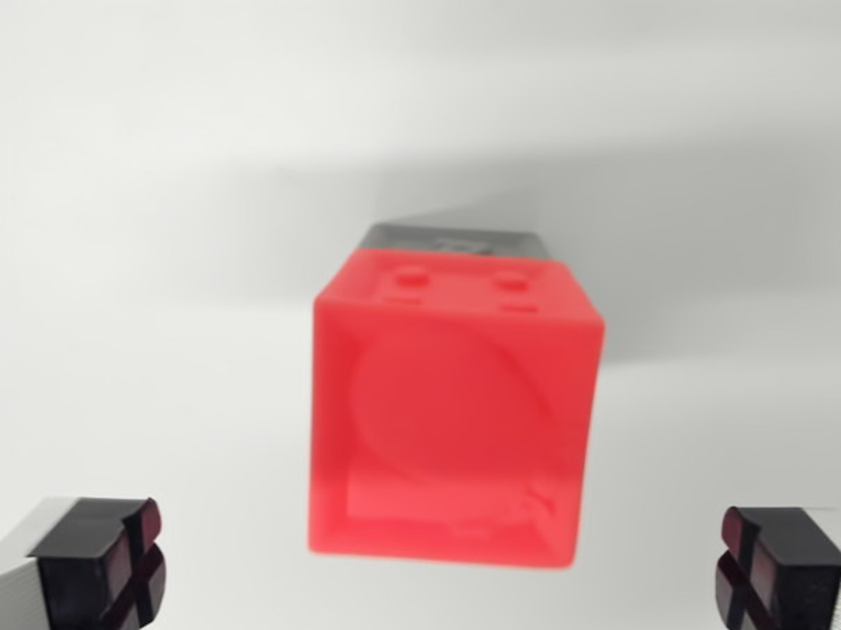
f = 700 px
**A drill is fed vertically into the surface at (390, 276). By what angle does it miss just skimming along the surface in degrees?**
3°

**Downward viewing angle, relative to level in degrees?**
75°

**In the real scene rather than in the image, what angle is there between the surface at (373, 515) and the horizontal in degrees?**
1°

